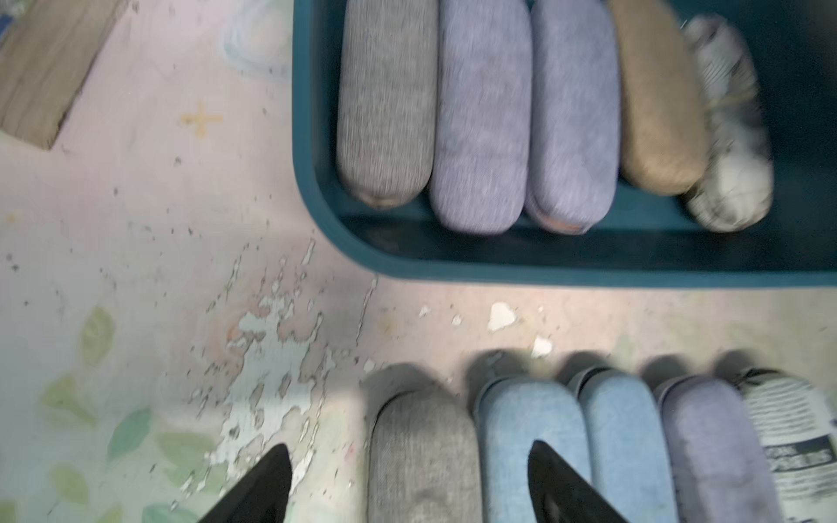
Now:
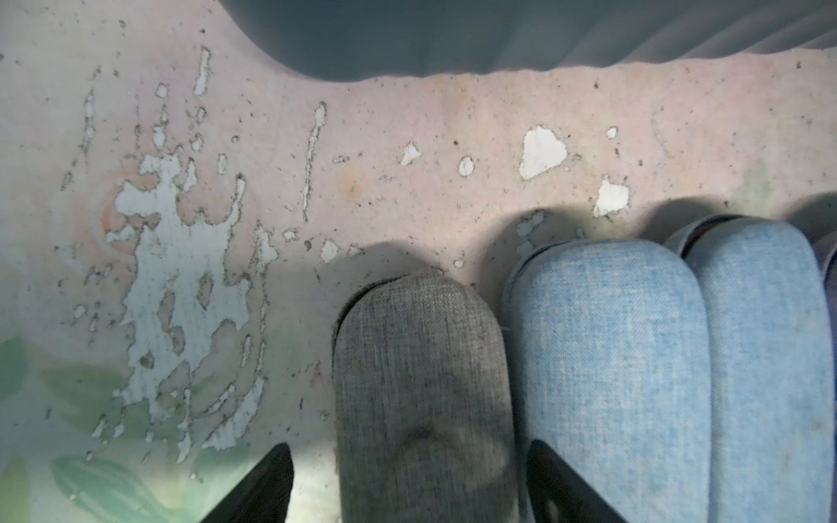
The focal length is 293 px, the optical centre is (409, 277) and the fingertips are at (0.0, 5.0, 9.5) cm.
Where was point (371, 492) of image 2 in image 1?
out of view
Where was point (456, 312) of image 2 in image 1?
[450, 416]
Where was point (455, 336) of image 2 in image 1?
[449, 432]
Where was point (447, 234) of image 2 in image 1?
[443, 361]
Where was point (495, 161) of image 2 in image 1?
[474, 319]
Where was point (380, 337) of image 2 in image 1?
[405, 429]
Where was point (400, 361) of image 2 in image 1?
[416, 445]
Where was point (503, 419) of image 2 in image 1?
[475, 488]
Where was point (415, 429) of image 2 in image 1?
[423, 491]
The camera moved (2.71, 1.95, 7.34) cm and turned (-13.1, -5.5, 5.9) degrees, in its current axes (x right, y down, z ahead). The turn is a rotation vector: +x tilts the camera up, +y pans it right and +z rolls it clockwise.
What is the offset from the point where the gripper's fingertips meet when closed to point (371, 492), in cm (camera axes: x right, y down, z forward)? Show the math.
In image 1: out of view, so can't triangulate
Depth ~ 9.0 cm
Right of the camera ~ -1.2 cm
Down from the camera ~ 6.1 cm
From the fingertips = (right, down, depth) - fingertips = (-1.2, 6.1, 9.0) - (0.0, 5.0, 9.5) = (-1.2, 1.1, -0.5) cm
Is that point where the fingertips would close? yes
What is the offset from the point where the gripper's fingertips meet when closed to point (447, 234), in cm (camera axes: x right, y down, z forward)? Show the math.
In image 1: (443, 361)
Lens distortion: small, but non-square pixels can throw off triangulation
Depth ~ 11.7 cm
Right of the camera = (x - centre x) * depth / focal length = (447 - 409) * 11.7 / 293 = 1.5 cm
Down from the camera = (y - centre y) * depth / focal length = (234 - 277) * 11.7 / 293 = -1.7 cm
From the fingertips = (right, down, depth) - fingertips = (1.5, -1.7, 11.7) - (0.0, 5.0, 9.5) = (1.5, -6.7, 2.2) cm
Is that point where the fingertips would close? no
